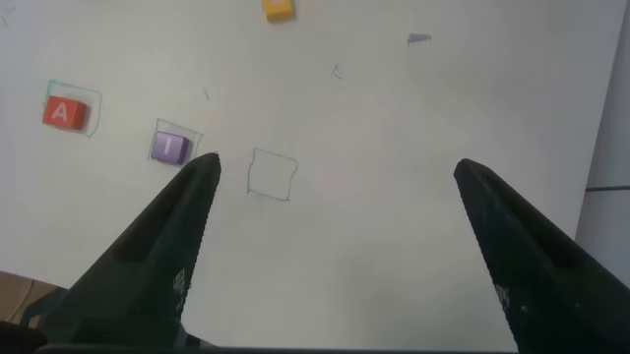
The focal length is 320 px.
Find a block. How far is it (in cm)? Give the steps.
Location: (64, 114)
Opposite edges: (62, 126), (68, 99)
Size in the image = √((68 − 62)² + (126 − 99)²) = 28 px
True size ≈ 3.0 cm
Depth = focal length × true size / size in the image = 320 × 3.0 / 28 = 34.3 cm
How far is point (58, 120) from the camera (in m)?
0.33
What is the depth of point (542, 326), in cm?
7.7
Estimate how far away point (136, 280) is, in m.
0.07
